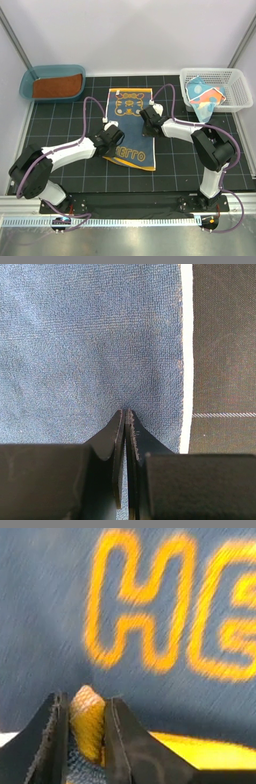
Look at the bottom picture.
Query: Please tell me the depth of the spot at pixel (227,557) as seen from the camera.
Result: The depth is 0.16 meters.
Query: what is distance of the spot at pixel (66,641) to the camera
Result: That's 0.17 meters.
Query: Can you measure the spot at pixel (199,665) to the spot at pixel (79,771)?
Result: Straight line: 0.06 meters.
